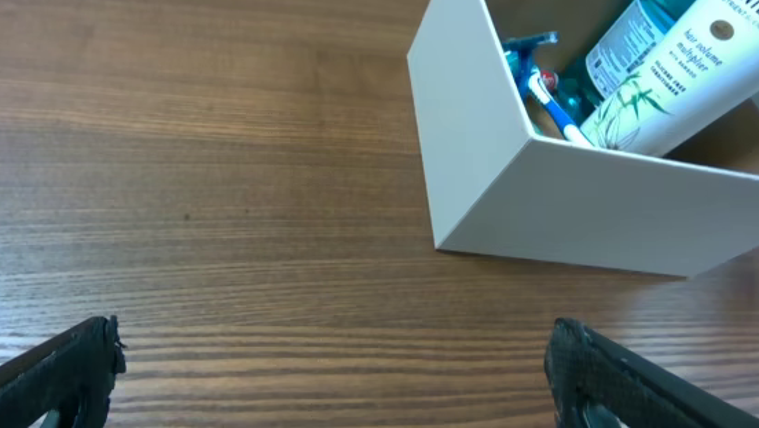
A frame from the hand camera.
forward reach from fingertips to the toothbrush at 541,92: 213 mm
the toothbrush at 541,92 left/right of gripper: Right
